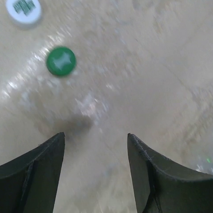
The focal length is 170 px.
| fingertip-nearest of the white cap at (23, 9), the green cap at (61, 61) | the green cap |
